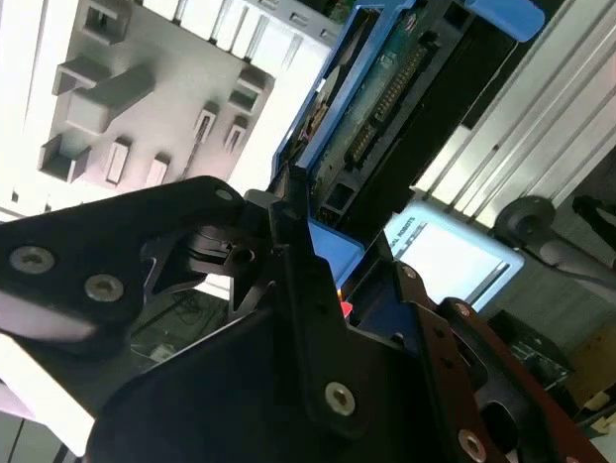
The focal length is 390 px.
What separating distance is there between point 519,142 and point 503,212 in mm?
99

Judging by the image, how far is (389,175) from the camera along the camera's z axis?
0.129 metres

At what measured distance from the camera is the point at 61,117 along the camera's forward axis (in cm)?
43.7

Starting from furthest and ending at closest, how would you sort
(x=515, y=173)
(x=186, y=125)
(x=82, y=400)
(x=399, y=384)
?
(x=515, y=173) → (x=186, y=125) → (x=399, y=384) → (x=82, y=400)

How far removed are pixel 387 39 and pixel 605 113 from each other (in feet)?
1.595

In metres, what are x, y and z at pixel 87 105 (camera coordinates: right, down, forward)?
(-0.171, -0.098, 0.299)

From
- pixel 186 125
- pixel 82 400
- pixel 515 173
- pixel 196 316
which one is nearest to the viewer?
pixel 82 400

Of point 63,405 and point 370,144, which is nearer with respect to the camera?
point 63,405

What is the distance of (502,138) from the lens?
19.30 inches

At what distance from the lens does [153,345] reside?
1.763 m

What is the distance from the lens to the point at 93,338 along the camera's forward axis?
65mm

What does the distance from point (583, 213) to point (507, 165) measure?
596 mm

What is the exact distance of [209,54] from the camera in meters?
0.413

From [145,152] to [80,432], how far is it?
1.466 feet

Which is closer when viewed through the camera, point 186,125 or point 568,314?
point 186,125

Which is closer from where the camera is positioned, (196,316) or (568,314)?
(196,316)

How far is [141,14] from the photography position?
15.37 inches

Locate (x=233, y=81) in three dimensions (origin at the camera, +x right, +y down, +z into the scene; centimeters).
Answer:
(-8.2, -16.5, 42.9)

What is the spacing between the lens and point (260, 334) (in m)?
0.082

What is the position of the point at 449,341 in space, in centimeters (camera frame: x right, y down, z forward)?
(3.5, 2.7, 9.7)

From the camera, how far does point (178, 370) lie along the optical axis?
0.066 meters

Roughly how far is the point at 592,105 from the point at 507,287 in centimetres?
143.3
